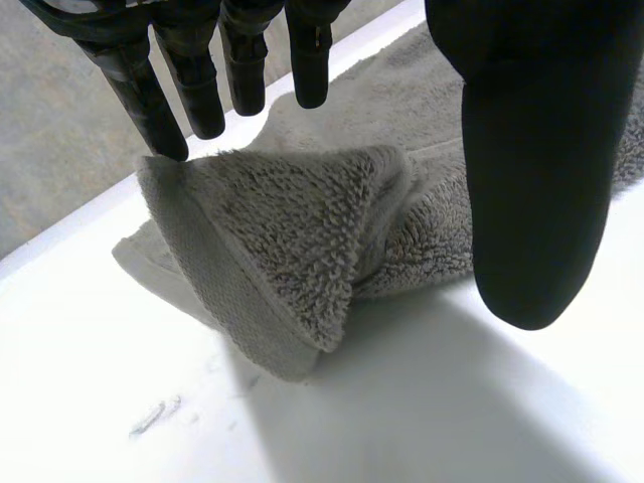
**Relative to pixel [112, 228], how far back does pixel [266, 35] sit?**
Something like 180 mm.

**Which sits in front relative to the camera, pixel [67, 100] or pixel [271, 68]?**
pixel [67, 100]

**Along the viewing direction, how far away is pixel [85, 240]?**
Roughly 500 mm from the viewpoint.

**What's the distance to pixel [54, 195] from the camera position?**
Roughly 622 mm.

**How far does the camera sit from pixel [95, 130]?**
Looks like 613 mm.

